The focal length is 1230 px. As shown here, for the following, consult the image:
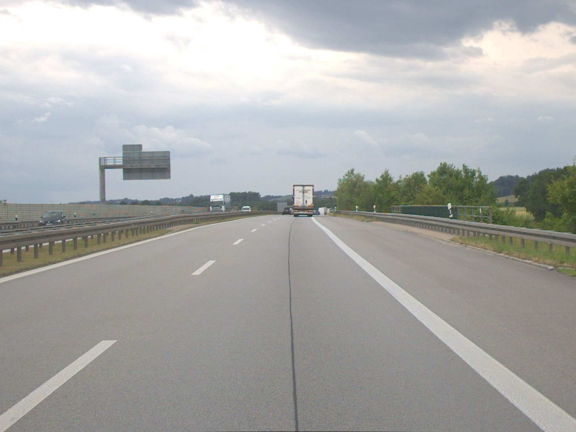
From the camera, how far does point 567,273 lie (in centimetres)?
2517

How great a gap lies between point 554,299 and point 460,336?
5522 mm

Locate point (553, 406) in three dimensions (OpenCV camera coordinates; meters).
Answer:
(1.97, 1.41, 9.14)

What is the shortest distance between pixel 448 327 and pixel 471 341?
1499mm

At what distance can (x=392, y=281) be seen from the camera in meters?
22.9

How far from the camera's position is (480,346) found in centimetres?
1292

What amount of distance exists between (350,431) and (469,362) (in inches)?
150

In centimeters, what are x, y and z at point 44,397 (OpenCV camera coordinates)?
(-189, 140, 960)

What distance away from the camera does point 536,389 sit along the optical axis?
32.7 feet

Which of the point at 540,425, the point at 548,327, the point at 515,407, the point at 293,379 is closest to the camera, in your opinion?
the point at 540,425

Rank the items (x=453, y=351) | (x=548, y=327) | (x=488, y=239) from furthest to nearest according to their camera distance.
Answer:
(x=488, y=239) > (x=548, y=327) > (x=453, y=351)

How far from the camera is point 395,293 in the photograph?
1984cm

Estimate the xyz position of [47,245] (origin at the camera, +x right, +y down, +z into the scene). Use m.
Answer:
(-6.35, 0.78, 32.63)

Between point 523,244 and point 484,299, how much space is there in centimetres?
1752

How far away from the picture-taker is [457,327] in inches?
587

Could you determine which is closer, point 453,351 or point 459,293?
point 453,351

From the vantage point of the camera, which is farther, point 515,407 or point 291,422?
point 515,407

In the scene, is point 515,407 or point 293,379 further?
point 293,379

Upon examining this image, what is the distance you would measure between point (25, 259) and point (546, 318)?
1777 centimetres

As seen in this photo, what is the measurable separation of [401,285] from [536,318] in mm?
5798

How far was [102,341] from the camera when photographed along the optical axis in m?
13.4

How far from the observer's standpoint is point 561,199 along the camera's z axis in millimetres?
44346

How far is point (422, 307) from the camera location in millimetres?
17694
